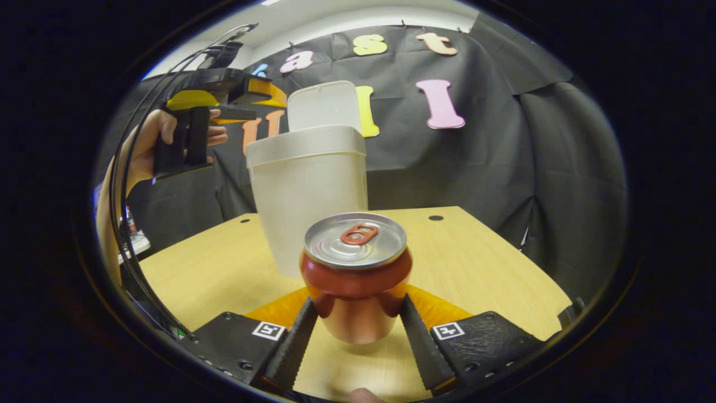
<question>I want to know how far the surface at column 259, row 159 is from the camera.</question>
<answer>257 mm</answer>
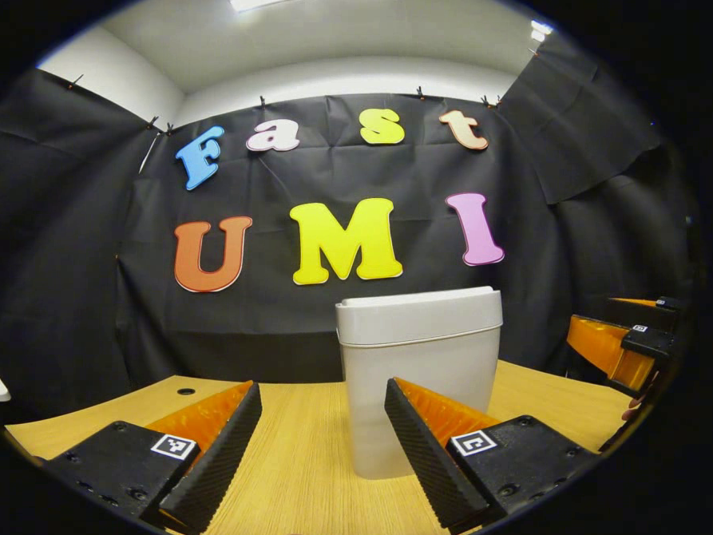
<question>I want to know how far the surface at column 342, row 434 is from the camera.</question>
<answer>345 mm</answer>
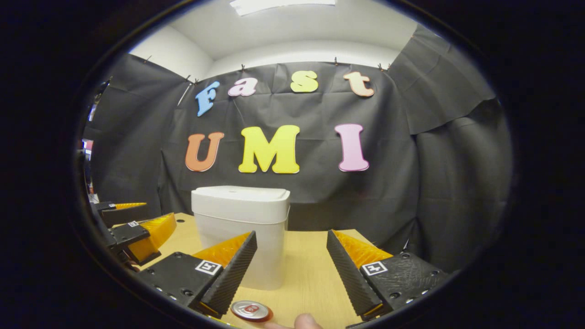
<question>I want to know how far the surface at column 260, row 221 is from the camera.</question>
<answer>237 mm</answer>
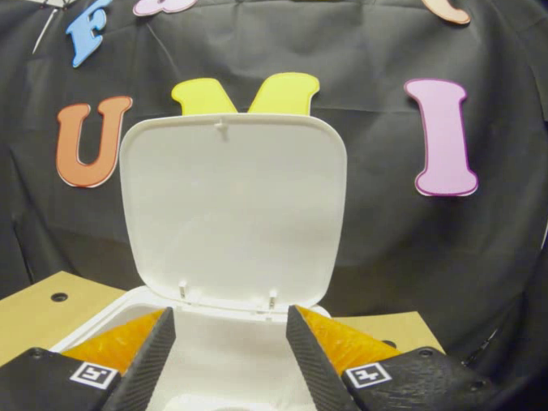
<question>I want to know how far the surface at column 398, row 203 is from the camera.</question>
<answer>524 mm</answer>
